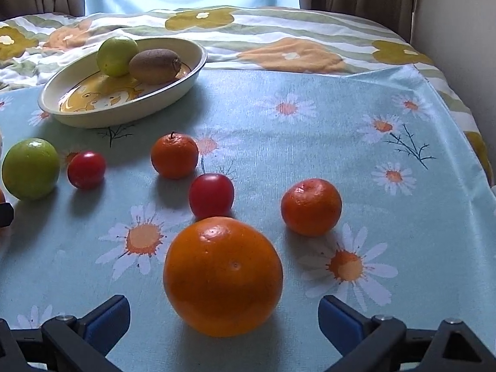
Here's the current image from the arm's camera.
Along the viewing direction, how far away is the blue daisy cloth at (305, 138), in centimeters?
around 27.7cm
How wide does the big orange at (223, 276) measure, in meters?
around 0.054m
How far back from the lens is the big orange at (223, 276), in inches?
around 4.9in
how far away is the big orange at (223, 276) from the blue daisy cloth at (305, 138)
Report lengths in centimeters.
around 19.4cm
